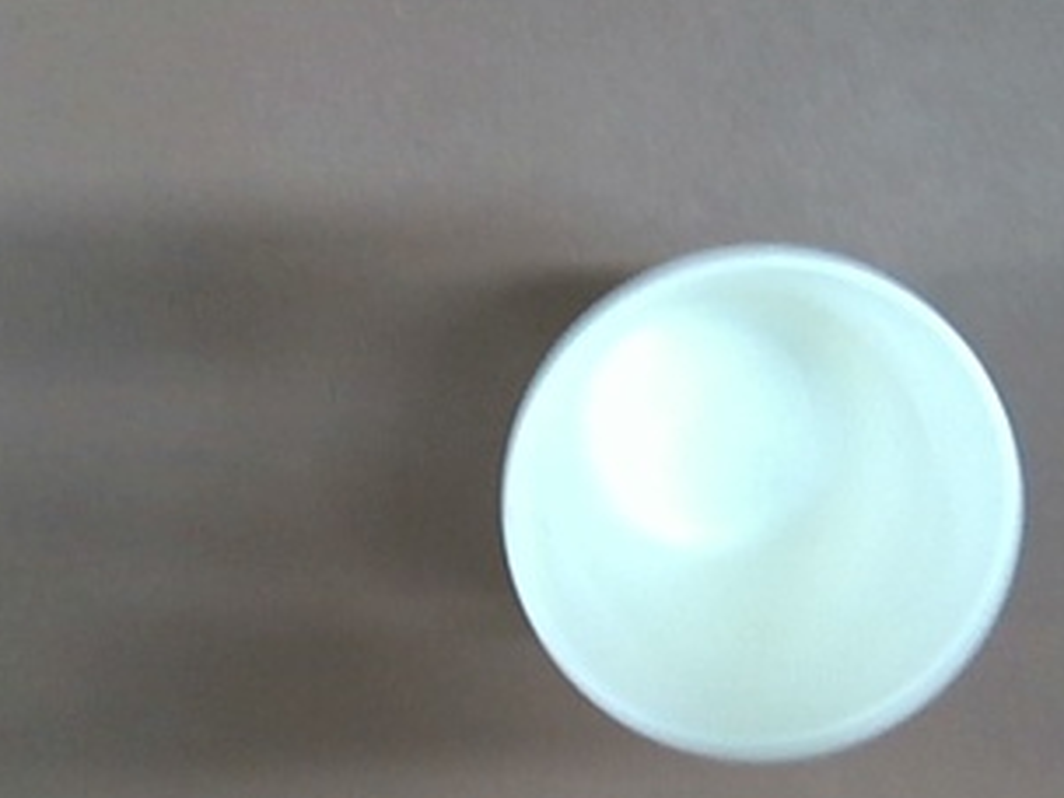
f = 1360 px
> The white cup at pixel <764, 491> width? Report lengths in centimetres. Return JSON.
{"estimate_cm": 8.5}
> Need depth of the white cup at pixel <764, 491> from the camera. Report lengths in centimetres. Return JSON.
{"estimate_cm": 27.0}
